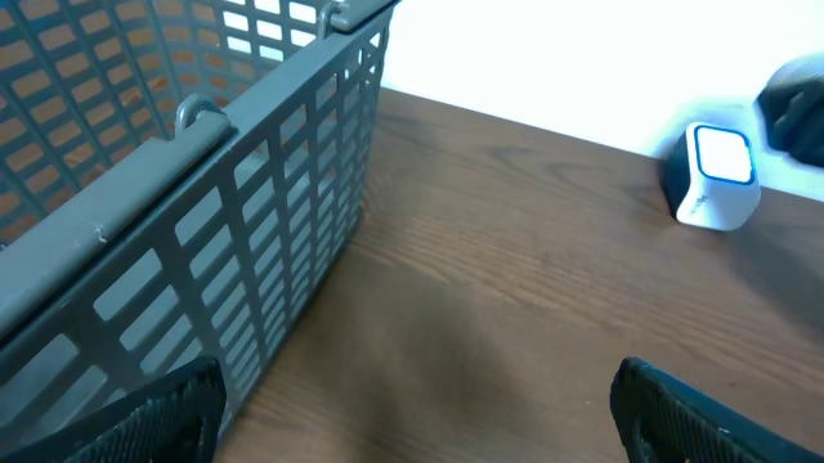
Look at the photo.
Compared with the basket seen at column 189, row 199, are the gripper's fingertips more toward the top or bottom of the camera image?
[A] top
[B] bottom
B
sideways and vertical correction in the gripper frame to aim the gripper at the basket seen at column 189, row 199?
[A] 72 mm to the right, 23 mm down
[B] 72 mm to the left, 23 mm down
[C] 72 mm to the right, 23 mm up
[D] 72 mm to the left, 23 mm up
D
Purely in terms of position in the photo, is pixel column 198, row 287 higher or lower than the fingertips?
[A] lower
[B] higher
B
